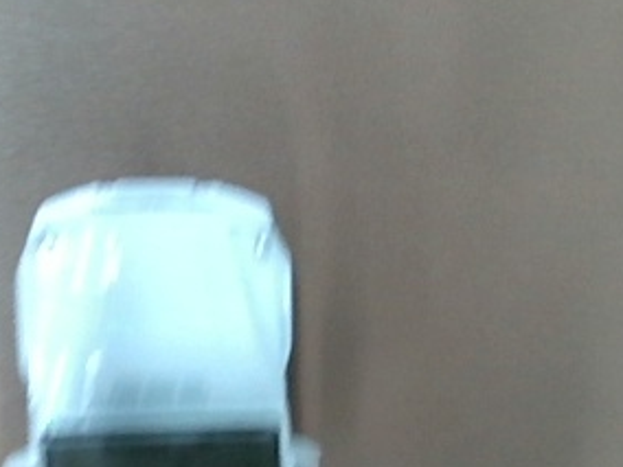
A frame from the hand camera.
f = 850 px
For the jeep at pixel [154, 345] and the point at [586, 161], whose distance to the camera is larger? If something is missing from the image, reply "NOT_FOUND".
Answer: point at [586, 161]
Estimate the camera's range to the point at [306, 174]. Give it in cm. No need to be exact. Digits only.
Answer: 18
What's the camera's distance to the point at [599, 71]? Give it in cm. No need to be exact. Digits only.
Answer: 19
